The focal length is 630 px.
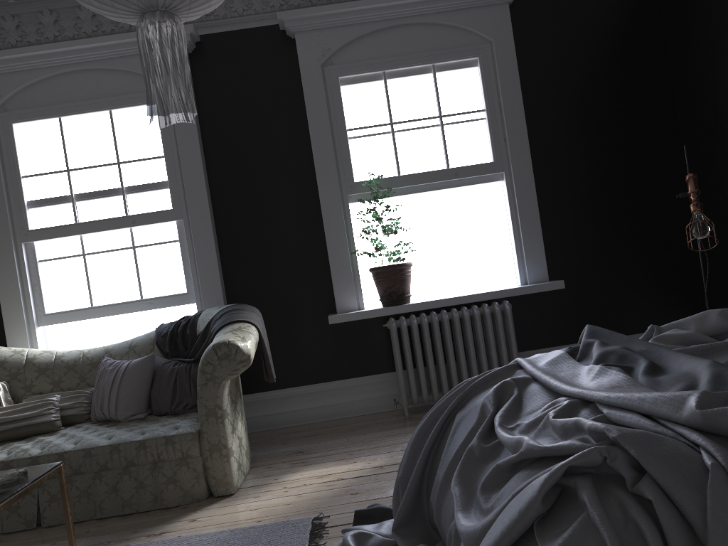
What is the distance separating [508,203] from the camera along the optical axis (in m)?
5.43

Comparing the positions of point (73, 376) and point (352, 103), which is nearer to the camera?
point (73, 376)

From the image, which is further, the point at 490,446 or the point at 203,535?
the point at 203,535

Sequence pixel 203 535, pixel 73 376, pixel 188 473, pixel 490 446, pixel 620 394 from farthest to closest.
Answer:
pixel 73 376, pixel 188 473, pixel 203 535, pixel 490 446, pixel 620 394

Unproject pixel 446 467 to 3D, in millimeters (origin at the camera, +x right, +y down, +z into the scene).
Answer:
(320, 701, 2432)

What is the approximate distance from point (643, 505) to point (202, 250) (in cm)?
444

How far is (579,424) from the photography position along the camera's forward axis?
5.66ft

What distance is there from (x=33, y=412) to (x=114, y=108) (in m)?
2.57

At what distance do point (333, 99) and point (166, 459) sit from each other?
126 inches

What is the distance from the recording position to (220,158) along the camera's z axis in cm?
546

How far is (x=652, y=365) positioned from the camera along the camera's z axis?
7.46ft

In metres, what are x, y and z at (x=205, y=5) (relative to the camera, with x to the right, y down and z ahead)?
(-0.58, -1.03, 2.32)

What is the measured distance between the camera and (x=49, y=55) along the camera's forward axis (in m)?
5.20

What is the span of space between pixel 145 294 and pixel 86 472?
1927mm

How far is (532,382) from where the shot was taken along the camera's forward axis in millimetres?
2557

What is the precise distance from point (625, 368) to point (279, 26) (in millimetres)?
4377

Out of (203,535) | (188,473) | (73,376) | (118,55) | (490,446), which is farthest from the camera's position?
(118,55)

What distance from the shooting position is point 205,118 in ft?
17.9

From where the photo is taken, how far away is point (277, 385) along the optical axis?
549 cm

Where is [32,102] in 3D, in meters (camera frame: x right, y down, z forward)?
(-2.80, -1.55, 5.31)

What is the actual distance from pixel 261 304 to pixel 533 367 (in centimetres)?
326

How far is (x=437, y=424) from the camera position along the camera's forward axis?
2.78 metres

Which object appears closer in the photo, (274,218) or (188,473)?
(188,473)
